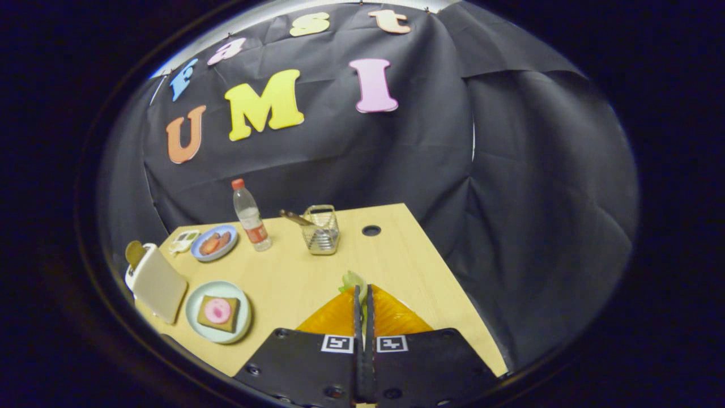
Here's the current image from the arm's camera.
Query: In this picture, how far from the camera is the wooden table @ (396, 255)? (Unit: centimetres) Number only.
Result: 42.4
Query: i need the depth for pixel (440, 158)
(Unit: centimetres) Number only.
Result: 73.3
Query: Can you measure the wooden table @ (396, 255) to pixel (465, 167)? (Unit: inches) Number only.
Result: 22.7
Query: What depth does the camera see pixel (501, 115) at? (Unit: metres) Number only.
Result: 0.434
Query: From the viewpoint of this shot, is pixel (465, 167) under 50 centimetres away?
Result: Nope
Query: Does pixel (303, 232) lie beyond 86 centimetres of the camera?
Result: Nope
